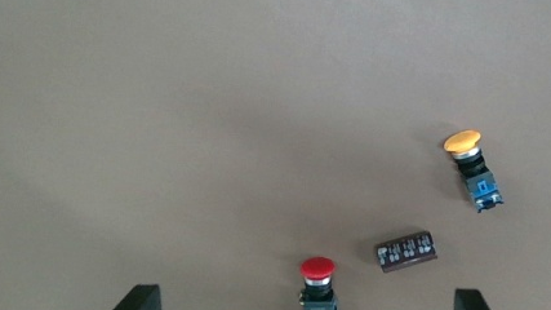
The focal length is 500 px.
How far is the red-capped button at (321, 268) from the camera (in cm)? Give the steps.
Actual span ≈ 3.6 cm
Endpoints: (301, 268), (334, 268)
Span in pixels = 334 − 301 = 33 px
Distance = focal length × actual span / span in pixels = 500 × 3.6 / 33 = 54.5 cm
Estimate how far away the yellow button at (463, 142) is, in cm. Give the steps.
Actual span ≈ 3.4 cm
Endpoints: (445, 142), (478, 142)
Span in pixels = 478 − 445 = 33 px
Distance = focal length × actual span / span in pixels = 500 × 3.4 / 33 = 51.5 cm
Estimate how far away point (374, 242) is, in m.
0.558
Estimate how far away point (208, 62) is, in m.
0.542
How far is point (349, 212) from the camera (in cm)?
55.6
